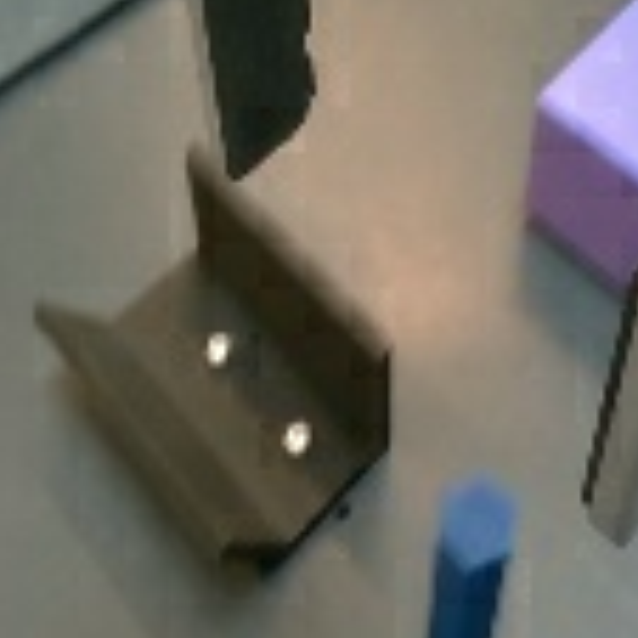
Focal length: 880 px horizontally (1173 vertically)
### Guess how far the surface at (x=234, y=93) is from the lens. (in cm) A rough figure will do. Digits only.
17

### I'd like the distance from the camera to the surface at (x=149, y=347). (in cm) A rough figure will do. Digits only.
39

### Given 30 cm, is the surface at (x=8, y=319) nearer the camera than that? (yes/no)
no

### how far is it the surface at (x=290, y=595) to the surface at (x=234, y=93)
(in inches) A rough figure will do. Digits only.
8

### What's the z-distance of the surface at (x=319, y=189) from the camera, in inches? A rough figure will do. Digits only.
18

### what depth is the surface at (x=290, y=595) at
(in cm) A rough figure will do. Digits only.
33

